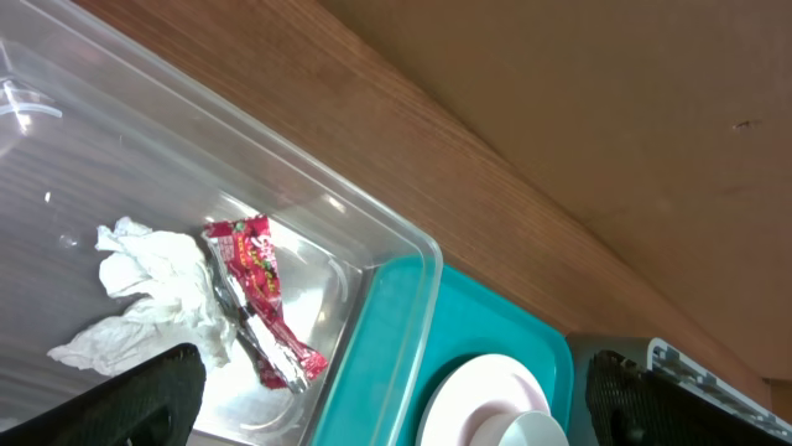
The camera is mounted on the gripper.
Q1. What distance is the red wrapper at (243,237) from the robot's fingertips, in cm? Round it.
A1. It's 23 cm.

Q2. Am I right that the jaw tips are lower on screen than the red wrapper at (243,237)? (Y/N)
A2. Y.

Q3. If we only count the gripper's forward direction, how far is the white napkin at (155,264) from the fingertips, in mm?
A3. Approx. 158 mm.

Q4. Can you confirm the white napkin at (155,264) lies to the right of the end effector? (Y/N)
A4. N

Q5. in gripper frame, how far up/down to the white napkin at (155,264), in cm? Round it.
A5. The gripper's vertical error to the white napkin at (155,264), expressed in its own frame, is 7 cm down.

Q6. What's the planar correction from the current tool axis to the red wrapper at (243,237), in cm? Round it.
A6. The in-plane displacement from the gripper axis to the red wrapper at (243,237) amounts to 11 cm left and 7 cm down.

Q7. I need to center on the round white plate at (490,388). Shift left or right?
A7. Right, no doubt.

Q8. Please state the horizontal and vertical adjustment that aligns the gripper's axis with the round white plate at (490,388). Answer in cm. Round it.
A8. The gripper should go 10 cm right and 27 cm down.

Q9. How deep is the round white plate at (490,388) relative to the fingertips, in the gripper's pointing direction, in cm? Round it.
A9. Something like 23 cm.

